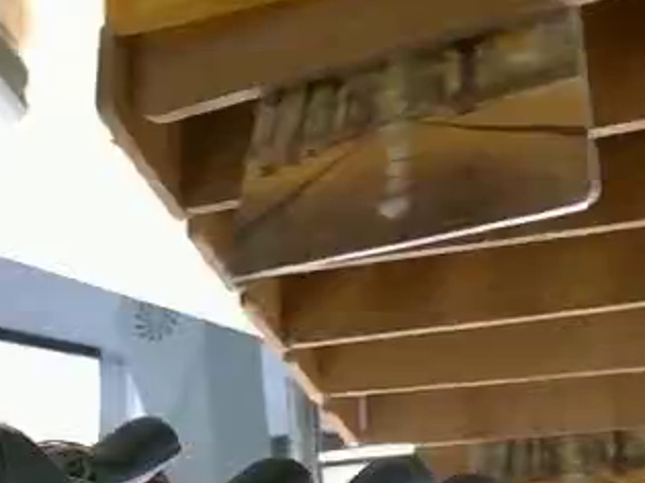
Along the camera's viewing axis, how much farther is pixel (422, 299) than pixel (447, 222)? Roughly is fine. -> 0.09 meters.
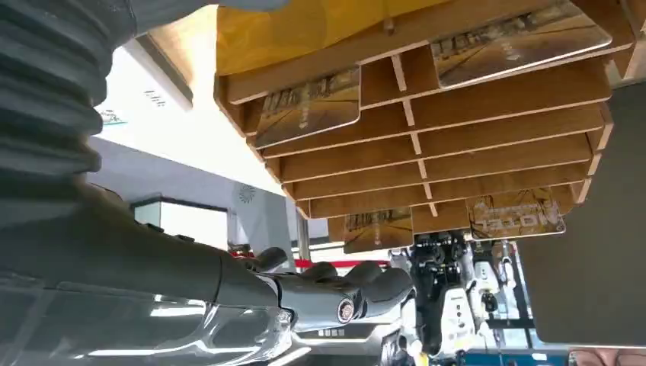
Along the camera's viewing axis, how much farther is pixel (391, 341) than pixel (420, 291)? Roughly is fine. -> 2.97 meters.
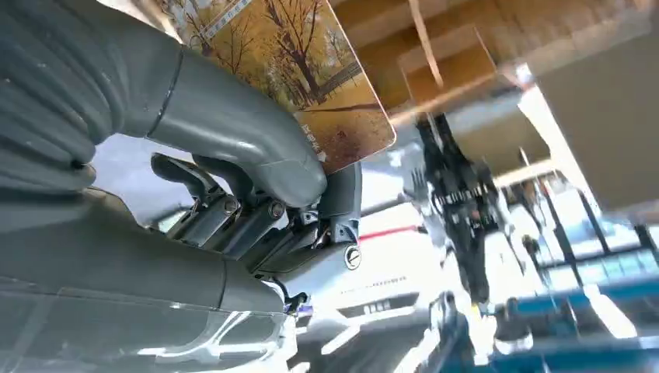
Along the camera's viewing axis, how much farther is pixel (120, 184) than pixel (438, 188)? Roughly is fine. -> 0.77 meters.
